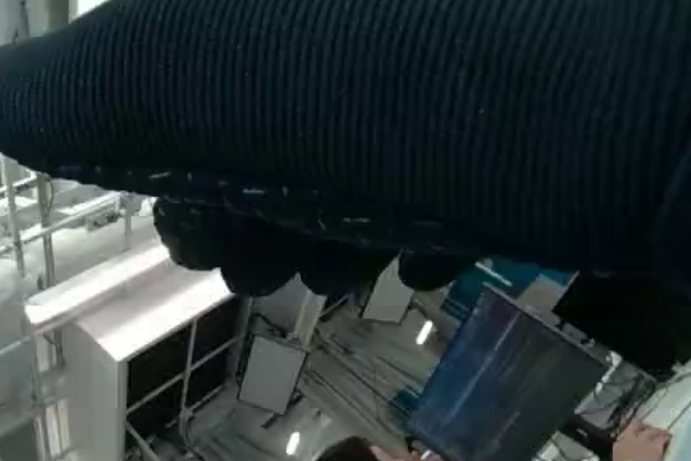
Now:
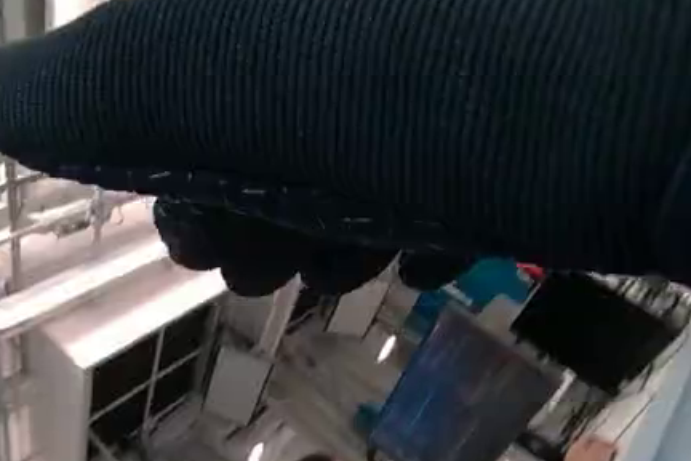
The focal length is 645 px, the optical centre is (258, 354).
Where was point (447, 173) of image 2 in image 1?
on the gripper
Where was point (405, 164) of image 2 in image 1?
on the gripper
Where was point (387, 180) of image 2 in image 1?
on the gripper
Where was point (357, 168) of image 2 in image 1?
on the gripper
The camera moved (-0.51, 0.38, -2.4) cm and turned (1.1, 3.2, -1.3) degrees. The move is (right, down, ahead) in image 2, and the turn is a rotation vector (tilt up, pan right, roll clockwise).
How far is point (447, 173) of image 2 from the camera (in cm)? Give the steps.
Same point in image 1: it moves with the camera, so can't triangulate
Depth by eye ≈ 5.8 cm
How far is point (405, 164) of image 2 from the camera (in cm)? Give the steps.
Same point in image 1: it moves with the camera, so can't triangulate
Depth by eye ≈ 5.9 cm
